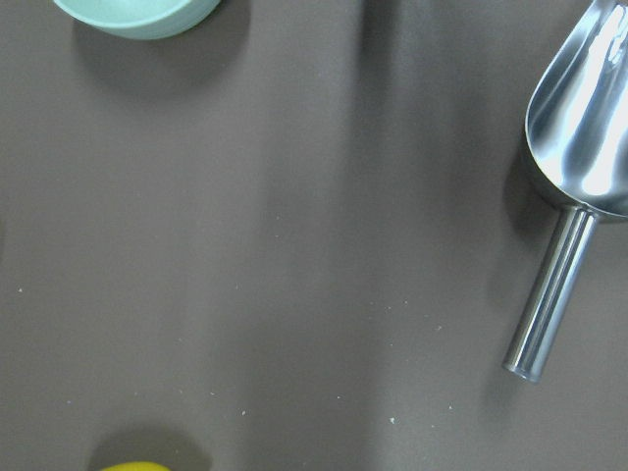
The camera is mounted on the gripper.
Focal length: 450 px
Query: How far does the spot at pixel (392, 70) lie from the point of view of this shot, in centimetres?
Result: 30.1 cm
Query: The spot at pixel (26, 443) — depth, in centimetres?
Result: 32.0 cm
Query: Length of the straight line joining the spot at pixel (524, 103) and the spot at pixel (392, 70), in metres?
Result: 0.086 m
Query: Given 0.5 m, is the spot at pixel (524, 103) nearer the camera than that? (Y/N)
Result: Y
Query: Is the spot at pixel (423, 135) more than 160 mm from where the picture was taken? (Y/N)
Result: Y
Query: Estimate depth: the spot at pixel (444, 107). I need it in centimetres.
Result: 29.5 cm
